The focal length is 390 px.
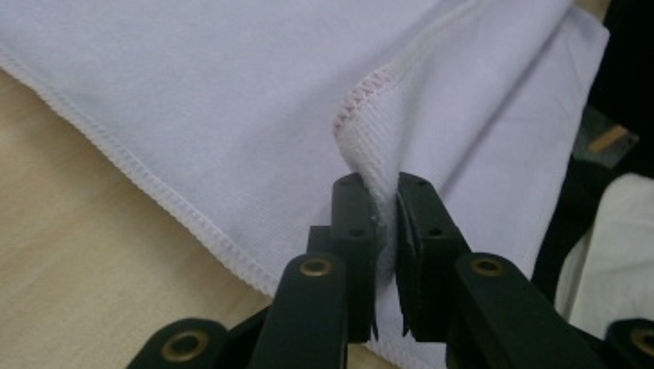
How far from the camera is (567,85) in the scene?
9.81 inches

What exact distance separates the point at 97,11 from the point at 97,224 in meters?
0.100

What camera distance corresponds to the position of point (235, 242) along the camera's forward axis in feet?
0.415

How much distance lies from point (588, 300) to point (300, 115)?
0.627 ft

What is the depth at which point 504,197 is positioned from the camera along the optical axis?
7.12 inches

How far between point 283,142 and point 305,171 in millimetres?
16

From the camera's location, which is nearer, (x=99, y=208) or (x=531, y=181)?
(x=99, y=208)

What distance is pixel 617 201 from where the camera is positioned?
269 millimetres

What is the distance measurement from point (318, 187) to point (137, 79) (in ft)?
0.286

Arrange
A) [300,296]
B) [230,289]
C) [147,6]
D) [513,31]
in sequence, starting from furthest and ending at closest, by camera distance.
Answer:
[513,31] → [147,6] → [230,289] → [300,296]

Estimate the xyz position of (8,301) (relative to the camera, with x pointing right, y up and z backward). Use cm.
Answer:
(-9.4, -3.4, -11.8)

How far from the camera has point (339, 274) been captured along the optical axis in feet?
0.225

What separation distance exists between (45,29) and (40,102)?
35mm

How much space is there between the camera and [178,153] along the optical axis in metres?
0.142

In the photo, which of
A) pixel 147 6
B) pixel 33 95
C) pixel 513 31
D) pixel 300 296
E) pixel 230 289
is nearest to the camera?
pixel 300 296

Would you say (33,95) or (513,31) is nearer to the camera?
(33,95)

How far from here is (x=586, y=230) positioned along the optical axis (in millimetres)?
260

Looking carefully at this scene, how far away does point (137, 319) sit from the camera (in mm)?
124

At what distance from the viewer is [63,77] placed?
0.150 metres

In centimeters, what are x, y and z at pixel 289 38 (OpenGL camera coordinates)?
(-1.9, 7.5, -20.0)

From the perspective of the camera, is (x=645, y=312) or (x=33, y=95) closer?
(x=33, y=95)

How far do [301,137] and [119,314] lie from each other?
0.305ft

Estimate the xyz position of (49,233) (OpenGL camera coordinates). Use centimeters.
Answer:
(-9.1, -1.6, -13.0)
